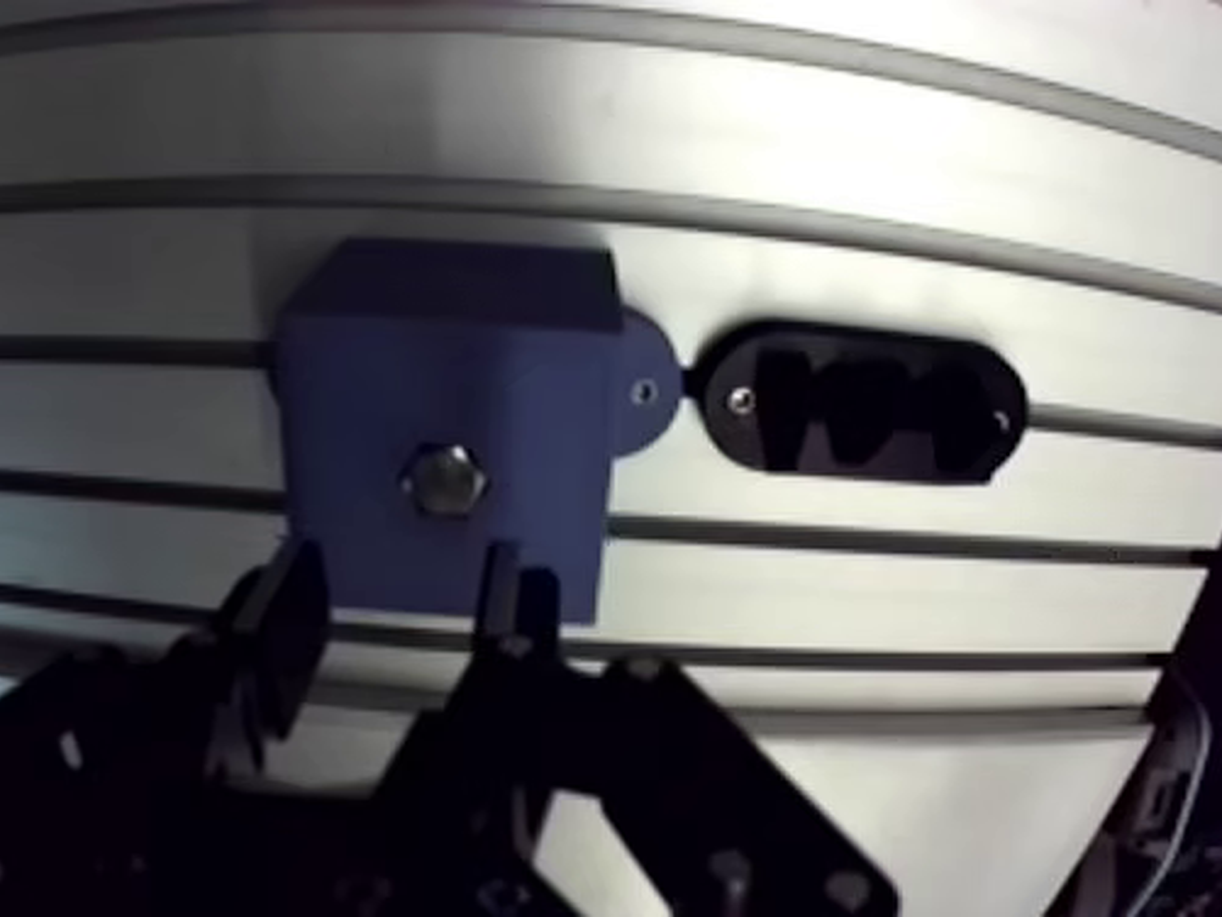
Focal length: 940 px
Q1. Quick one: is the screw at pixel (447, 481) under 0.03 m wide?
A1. Yes.

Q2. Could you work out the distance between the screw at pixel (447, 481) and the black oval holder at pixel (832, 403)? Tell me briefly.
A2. About 0.104 m apart.

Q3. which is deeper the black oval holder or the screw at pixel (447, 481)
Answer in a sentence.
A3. The black oval holder is more distant.

